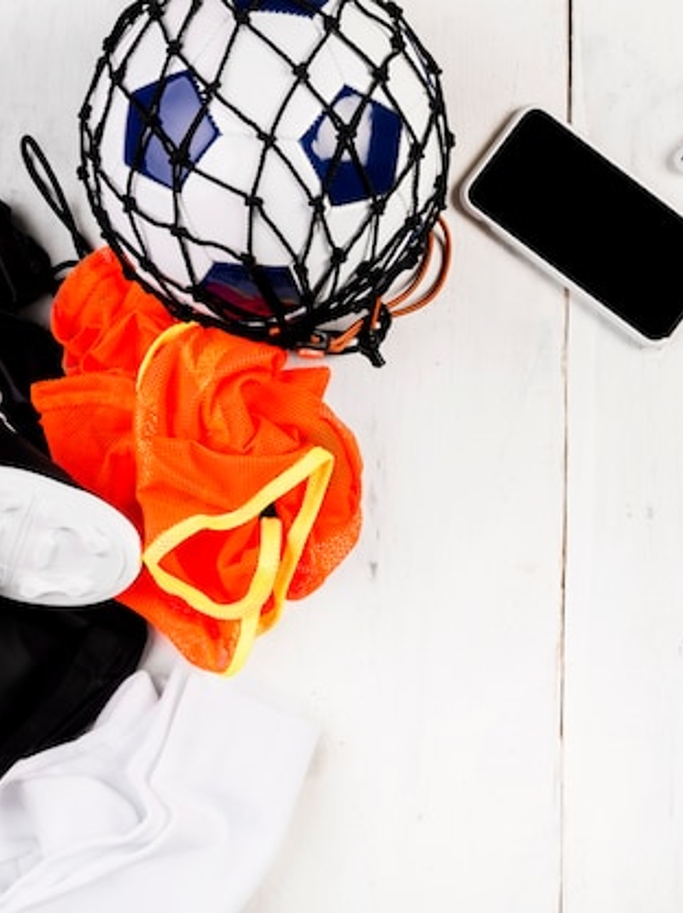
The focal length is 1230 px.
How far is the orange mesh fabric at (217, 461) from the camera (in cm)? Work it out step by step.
Endpoints: (54, 300), (346, 558)
Actual span ≈ 22.8 cm
Span in pixels = √((346 - 54)² + (558 - 300)²) = 390 px
Depth = focal length × actual span / span in pixels = 1230 × 22.8 / 390 = 71.9 cm
